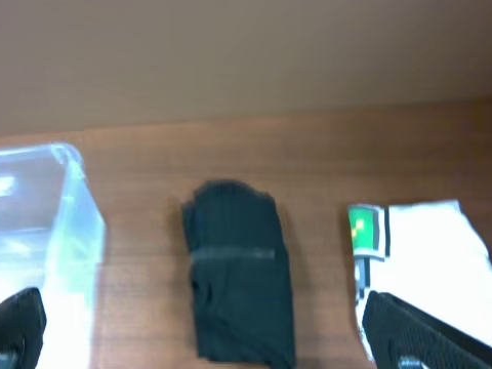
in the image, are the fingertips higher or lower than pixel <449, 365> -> higher
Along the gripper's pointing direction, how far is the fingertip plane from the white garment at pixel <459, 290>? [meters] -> 0.203 meters
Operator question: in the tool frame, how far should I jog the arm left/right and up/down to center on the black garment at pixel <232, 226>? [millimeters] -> 22 millimeters right, then 137 millimeters down
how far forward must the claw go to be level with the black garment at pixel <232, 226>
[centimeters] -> 26.3 centimeters
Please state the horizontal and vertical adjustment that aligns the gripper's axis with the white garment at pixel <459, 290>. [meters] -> 0.263 meters right, then 0.180 meters down
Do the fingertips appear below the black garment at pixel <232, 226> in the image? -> yes
